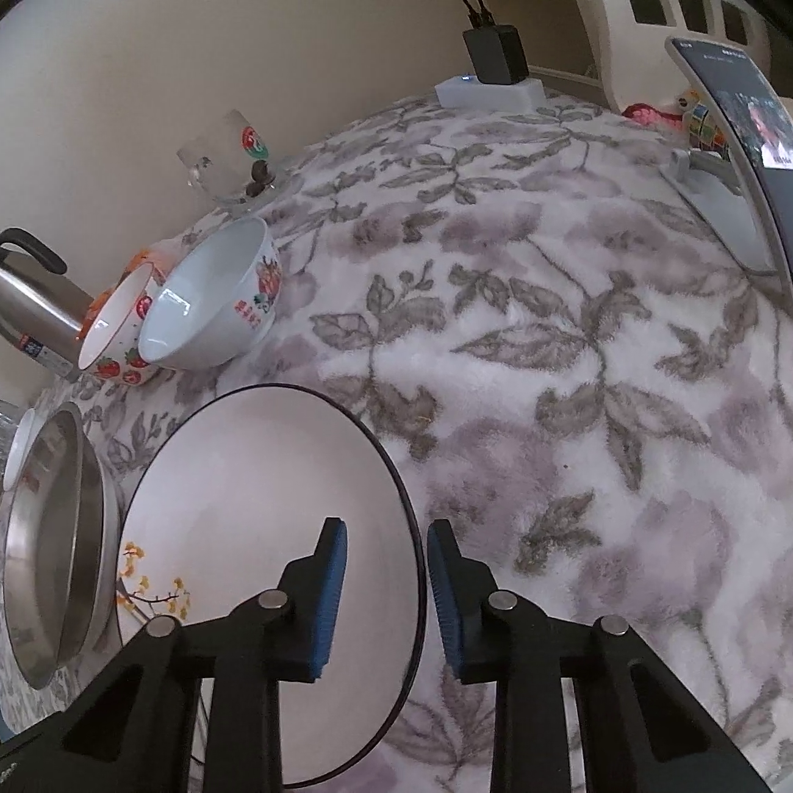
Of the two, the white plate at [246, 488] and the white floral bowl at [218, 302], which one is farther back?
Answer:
The white floral bowl is further.
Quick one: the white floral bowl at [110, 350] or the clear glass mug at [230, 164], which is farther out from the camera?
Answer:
That would be the clear glass mug.
